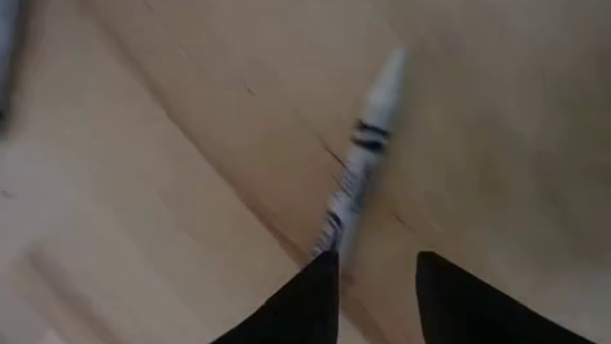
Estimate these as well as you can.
Prompt: Which one is less deep in the scene, the surface at column 529, row 7 or the surface at column 157, row 318? Return JSON.
Response: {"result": "surface at column 529, row 7"}

Prompt: For the surface at column 353, row 151 and the surface at column 131, row 318, whose distance to the camera is larger? Return JSON.
Response: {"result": "surface at column 131, row 318"}

Prompt: Is it the case that the surface at column 251, row 323 is closer to the camera than the lone grey crayon at column 361, row 157? Return JSON.
Response: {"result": true}

Prompt: Give me the range from the camera to the surface at column 605, row 175. Measure in m. Return JSON.
Response: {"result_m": 0.101}

Prompt: What's the 3D distance the lone grey crayon at column 361, row 157 to the surface at column 157, row 318 in m? Return JSON.
Response: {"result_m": 0.089}

